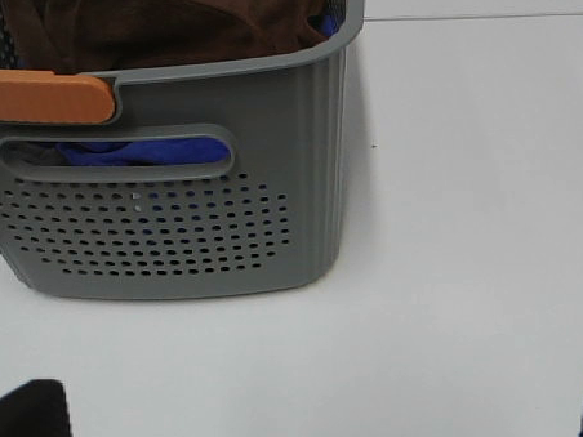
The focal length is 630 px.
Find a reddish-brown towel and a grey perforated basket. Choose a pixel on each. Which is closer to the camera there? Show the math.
Reddish-brown towel: pixel (160, 14), depth ≈ 45.4 cm
Grey perforated basket: pixel (160, 218), depth ≈ 38.1 cm
Depths: 38.1 < 45.4
Answer: grey perforated basket
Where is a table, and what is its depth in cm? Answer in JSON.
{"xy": [497, 232], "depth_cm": 48.7}
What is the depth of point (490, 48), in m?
0.658
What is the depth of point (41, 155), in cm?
35.7
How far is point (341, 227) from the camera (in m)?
0.494
